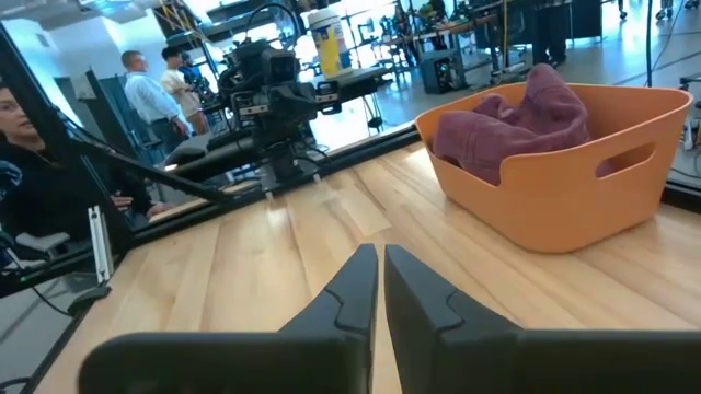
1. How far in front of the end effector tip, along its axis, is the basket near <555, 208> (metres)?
Around 0.215m forward.
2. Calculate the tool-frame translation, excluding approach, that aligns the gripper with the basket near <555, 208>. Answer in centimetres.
You'd move 18.5cm to the right and 7.0cm down.
